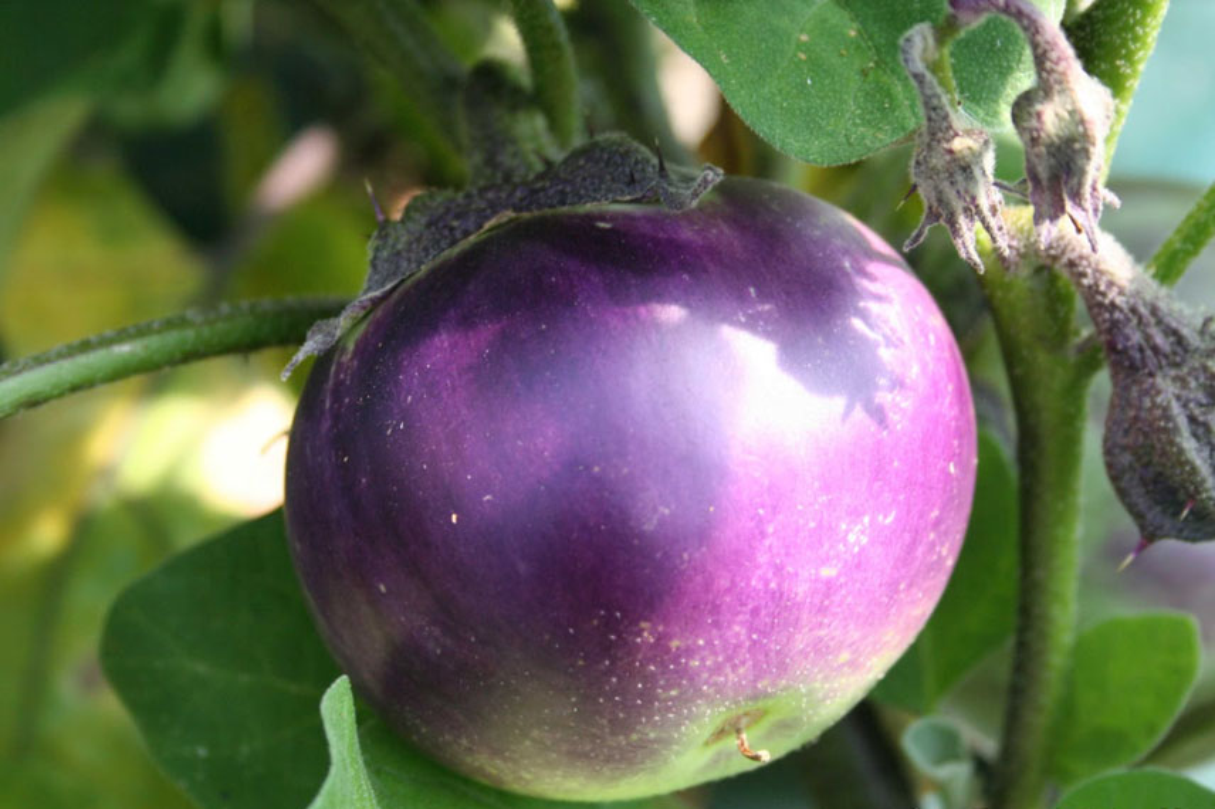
the surface at (1191, 356)/the green leaf at (967, 595) closer to camera: the surface at (1191, 356)
the dried brown bud at (950, 163)/the surface at (16, 523) closer to camera: the dried brown bud at (950, 163)
the surface at (842, 488)/the hairy stem at (1041, 514) closer to camera: the surface at (842, 488)
